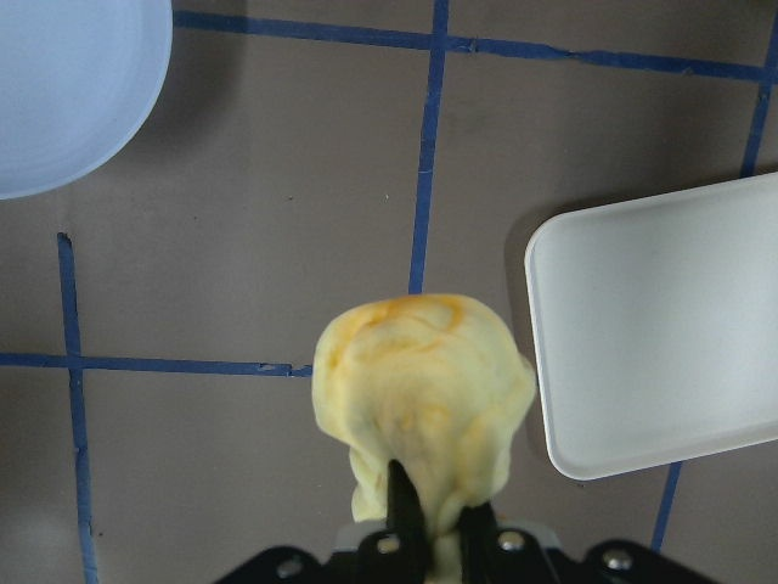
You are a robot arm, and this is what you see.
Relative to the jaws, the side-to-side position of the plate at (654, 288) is 18.6 centimeters to the right.
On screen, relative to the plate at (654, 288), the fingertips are lower.
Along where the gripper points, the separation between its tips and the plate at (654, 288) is 27.3 centimeters.
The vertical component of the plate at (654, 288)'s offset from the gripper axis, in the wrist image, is 3.0 centimeters up.
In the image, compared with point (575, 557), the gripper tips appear higher.
